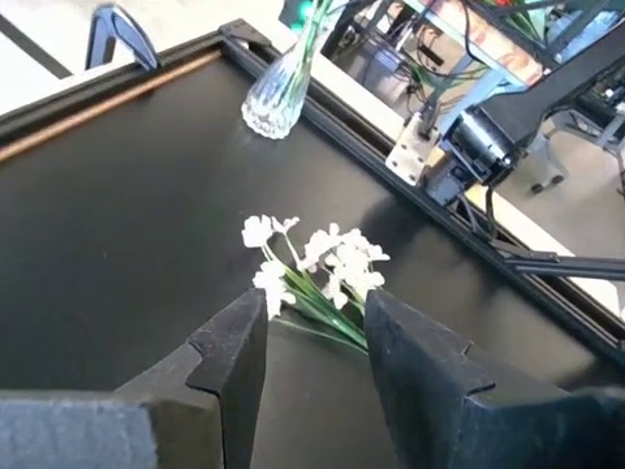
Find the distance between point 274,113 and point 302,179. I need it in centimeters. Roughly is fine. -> 9 centimeters.
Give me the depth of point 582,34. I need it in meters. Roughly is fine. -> 1.50 meters.
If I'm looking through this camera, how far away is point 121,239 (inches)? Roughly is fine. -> 14 inches.
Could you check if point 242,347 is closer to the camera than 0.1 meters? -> Yes.
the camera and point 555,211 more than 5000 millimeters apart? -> No.
